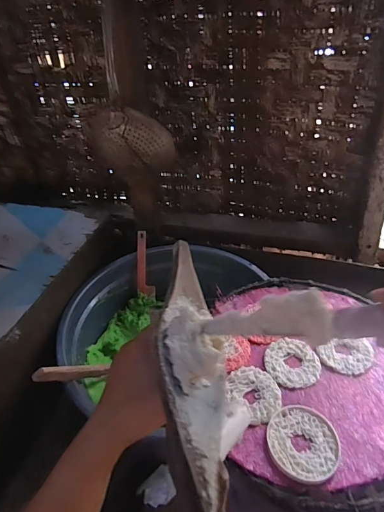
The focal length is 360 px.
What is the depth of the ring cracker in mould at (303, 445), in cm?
45.4
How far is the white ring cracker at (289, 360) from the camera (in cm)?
55.1
